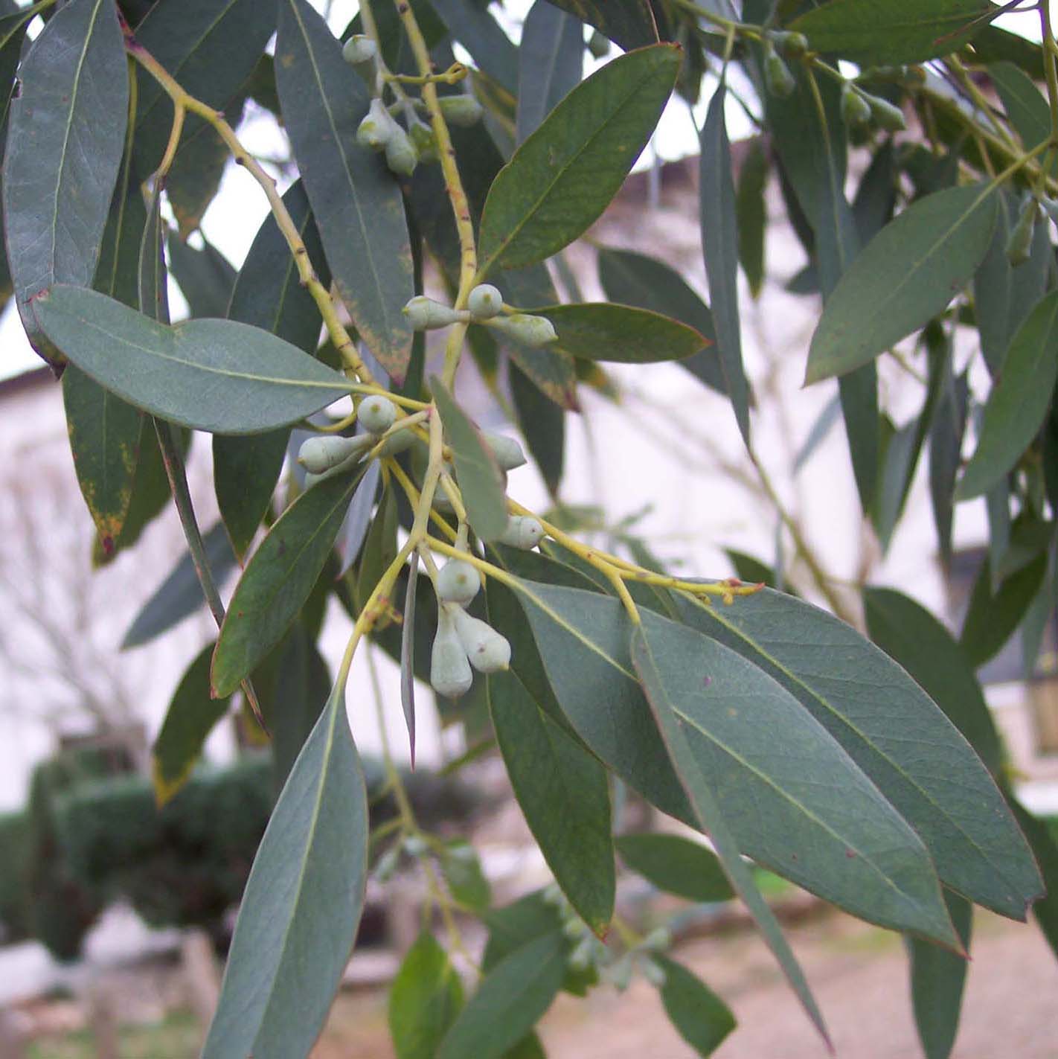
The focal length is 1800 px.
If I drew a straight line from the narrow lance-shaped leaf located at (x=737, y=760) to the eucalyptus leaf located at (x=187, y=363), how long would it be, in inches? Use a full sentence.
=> The narrow lance-shaped leaf located at (x=737, y=760) and the eucalyptus leaf located at (x=187, y=363) sit about 4.6 in from each other.
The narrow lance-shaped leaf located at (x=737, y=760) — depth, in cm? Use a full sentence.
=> The narrow lance-shaped leaf located at (x=737, y=760) has a depth from the camera of 29.6 cm.
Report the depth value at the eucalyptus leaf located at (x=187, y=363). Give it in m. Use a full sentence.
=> From the viewpoint of this photo, the eucalyptus leaf located at (x=187, y=363) is 0.317 m away.
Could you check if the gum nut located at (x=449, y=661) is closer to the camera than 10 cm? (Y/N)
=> N
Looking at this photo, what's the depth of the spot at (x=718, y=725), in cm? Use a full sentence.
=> From the viewpoint of this photo, the spot at (x=718, y=725) is 29.9 cm away.
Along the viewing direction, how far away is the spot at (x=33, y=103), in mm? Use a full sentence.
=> Seen from the camera, the spot at (x=33, y=103) lies at a depth of 371 mm.
